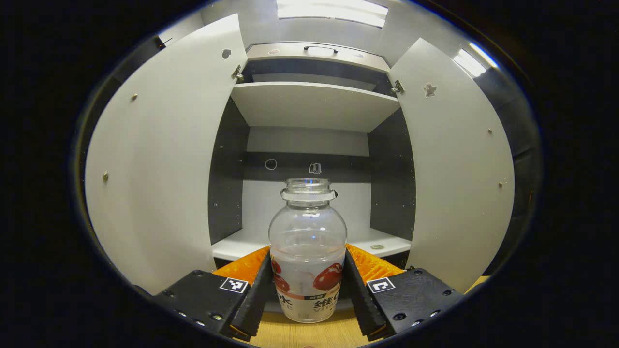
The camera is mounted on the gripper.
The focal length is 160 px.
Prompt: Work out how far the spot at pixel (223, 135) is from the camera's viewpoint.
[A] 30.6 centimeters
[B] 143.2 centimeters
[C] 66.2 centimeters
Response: A

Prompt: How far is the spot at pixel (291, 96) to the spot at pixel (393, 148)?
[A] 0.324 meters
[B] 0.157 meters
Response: A

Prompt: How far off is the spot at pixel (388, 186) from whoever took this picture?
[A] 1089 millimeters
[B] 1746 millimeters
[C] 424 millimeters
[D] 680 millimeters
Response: C

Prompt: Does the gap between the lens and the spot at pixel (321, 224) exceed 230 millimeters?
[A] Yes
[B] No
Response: B

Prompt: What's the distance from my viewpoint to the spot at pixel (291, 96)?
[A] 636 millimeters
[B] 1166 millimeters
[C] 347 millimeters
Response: C

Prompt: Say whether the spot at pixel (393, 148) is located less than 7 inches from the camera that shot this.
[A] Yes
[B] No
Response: B

